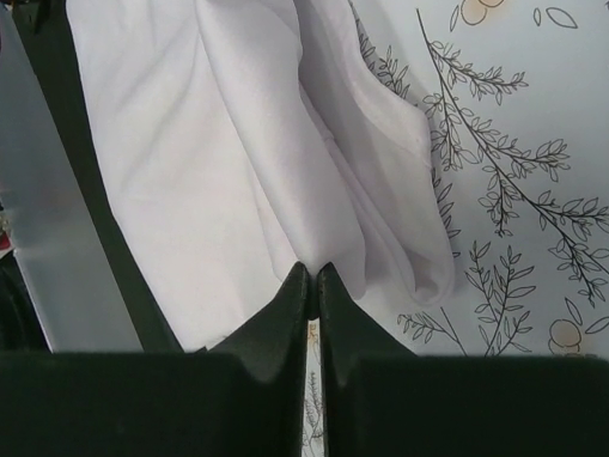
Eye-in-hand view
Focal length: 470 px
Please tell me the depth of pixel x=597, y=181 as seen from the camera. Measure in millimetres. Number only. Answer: 123
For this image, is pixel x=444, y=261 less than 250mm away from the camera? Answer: Yes
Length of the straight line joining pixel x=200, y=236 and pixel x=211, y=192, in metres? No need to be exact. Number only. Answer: 0.03
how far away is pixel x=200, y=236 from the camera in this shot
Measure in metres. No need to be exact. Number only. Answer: 0.24
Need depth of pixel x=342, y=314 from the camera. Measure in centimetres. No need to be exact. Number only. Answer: 10
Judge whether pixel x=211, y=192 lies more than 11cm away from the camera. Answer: Yes
